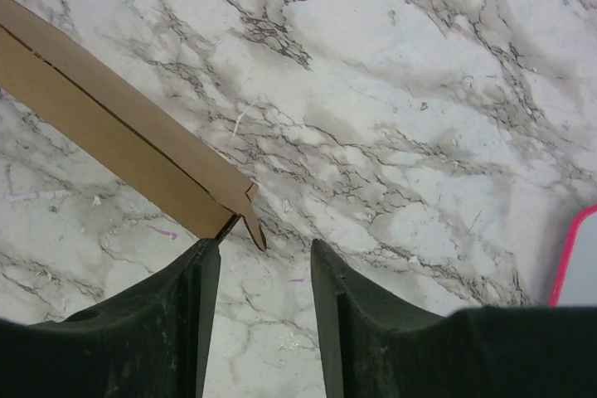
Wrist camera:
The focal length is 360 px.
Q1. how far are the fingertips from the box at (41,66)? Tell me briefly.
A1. Approximately 133 millimetres.

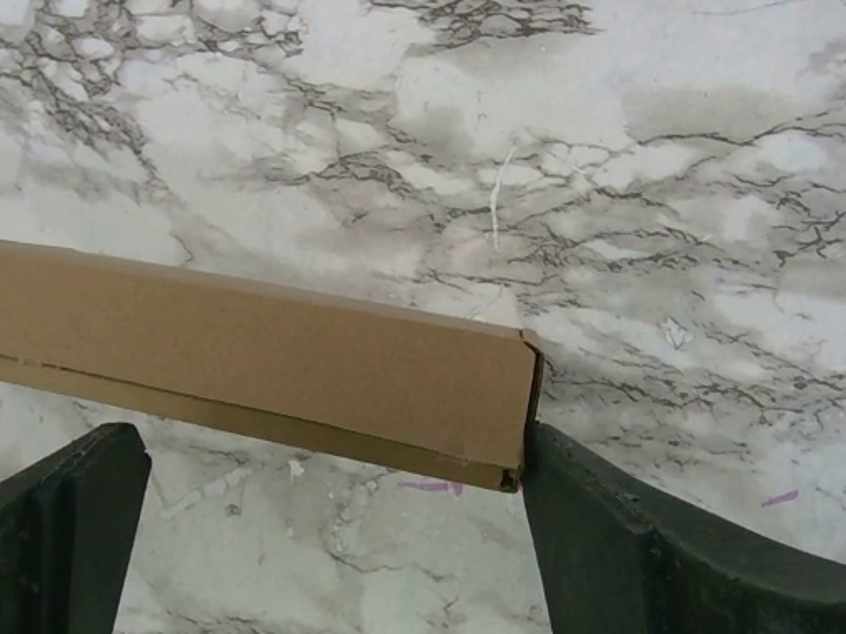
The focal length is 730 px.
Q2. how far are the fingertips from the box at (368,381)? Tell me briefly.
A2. Approximately 17 millimetres.

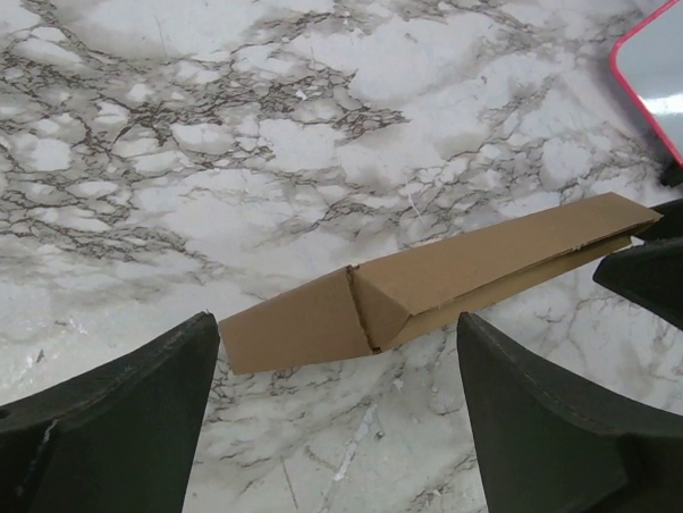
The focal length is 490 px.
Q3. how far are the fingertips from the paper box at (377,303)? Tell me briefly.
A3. Approximately 22 millimetres.

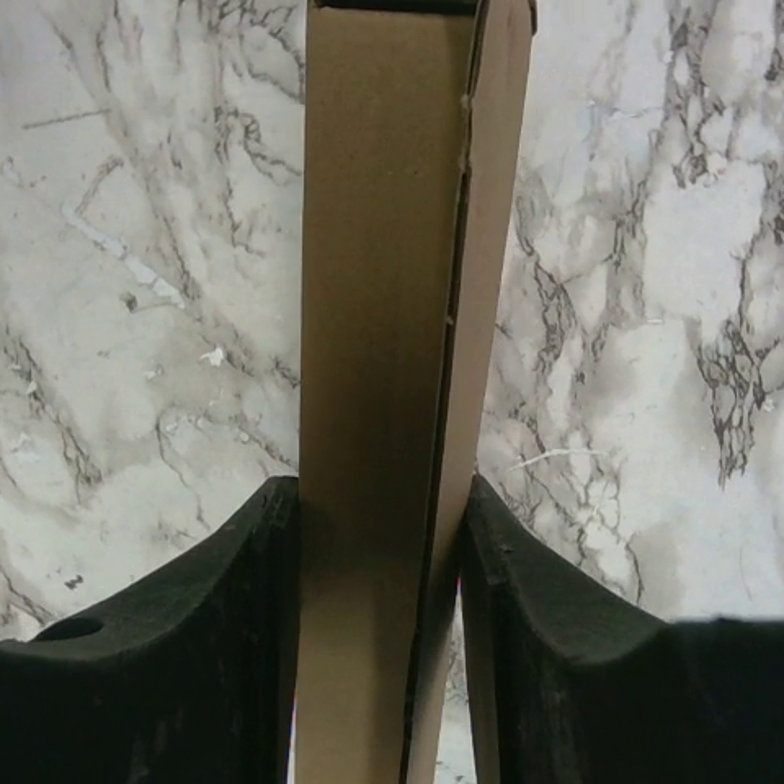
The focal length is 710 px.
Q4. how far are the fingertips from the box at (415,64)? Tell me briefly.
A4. Approximately 83 millimetres.

